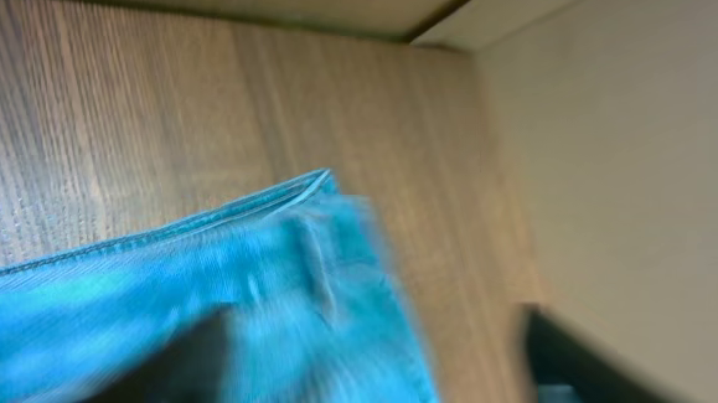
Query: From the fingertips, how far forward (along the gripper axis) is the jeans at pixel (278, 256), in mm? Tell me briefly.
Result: Roughly 121 mm ahead of the tips.
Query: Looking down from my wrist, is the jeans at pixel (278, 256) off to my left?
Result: yes
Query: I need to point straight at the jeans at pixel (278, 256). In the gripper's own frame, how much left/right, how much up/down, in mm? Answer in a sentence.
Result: Move the gripper 59 mm left and 71 mm down.
